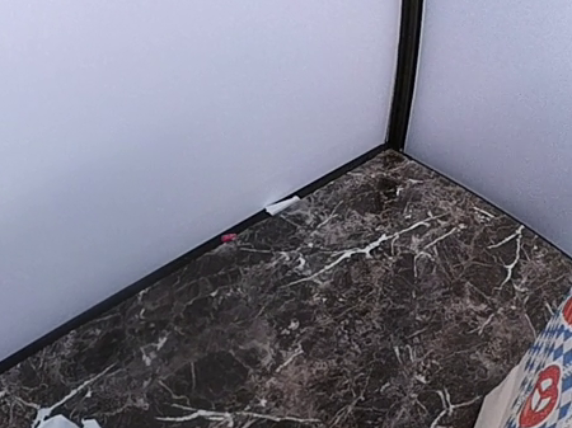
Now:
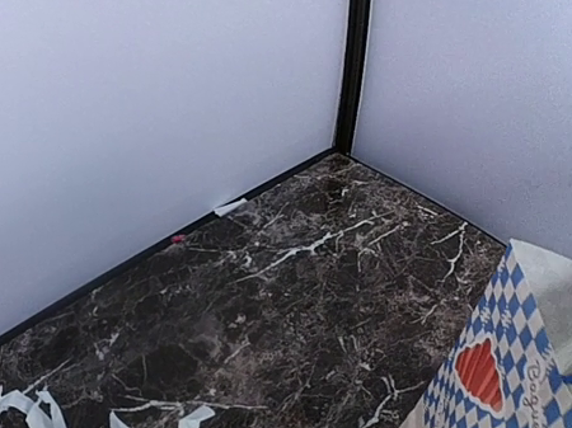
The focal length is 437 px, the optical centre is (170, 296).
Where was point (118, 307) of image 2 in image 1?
[167, 310]
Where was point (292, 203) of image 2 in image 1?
[347, 202]
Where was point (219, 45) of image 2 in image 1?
[271, 35]
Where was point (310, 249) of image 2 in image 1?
[365, 252]
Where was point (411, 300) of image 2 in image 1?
[468, 308]
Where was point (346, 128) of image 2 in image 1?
[399, 124]
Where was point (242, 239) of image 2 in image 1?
[295, 239]
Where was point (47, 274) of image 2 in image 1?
[92, 274]
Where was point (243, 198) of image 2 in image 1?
[295, 196]
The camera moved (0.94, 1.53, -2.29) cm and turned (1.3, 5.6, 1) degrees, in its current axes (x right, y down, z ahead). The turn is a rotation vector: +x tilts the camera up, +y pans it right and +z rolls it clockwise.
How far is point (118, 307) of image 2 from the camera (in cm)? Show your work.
In image 1: (167, 310)
Lens distortion: small
Without the rotation = (167, 310) rotated by (-1.3, -5.6, -1) degrees = (124, 320)
Disparity in y = 320 - 307 = 13 px
Pixels from centre = 320 - 296 = 24 px
Depth = (focal length * move down - pixels from centre * move ahead) / disparity = (437 * 1.53 - 24 * (-2.29)) / 13 = (668.61 - (-54.96)) / 13 = 723.57 / 13 = 55.7 cm
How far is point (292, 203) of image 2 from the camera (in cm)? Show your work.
In image 1: (347, 202)
Lens distortion: too large to triangulate
Estimated depth ≈ 68.8 cm
